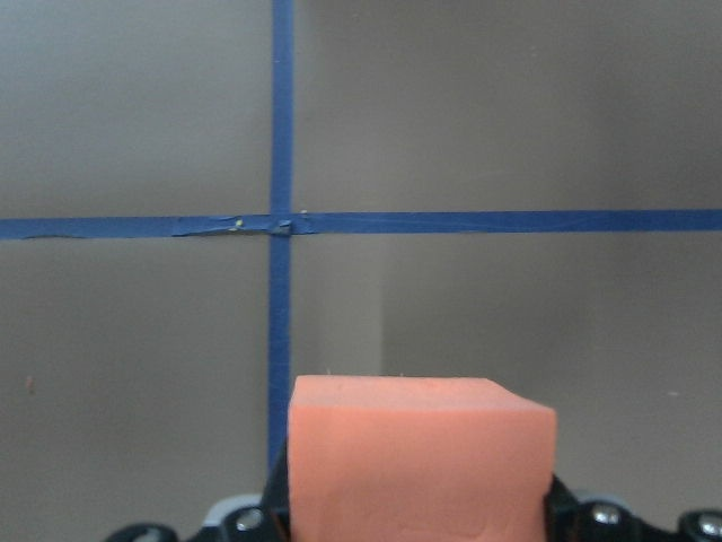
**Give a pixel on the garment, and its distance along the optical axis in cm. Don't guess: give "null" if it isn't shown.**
null

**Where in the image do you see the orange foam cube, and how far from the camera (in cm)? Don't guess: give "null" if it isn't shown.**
(x=420, y=452), 11.1 cm

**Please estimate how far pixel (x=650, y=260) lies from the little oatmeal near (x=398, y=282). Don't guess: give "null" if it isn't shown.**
null

